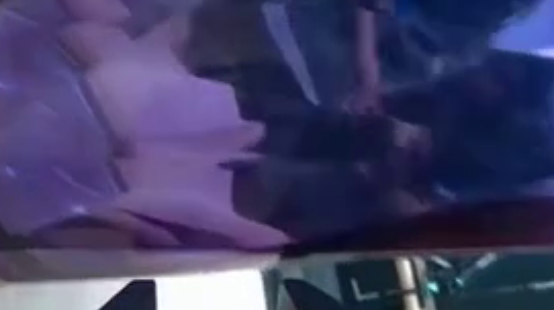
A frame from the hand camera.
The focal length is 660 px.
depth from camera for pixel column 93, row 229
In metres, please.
I'd say 0.101m.
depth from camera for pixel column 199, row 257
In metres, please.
I'd say 0.099m.
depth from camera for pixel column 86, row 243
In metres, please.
I'd say 0.101m.
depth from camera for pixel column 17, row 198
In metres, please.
I'd say 0.102m.
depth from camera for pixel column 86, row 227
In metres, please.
I'd say 0.101m.
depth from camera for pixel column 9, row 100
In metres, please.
I'd say 0.100m.
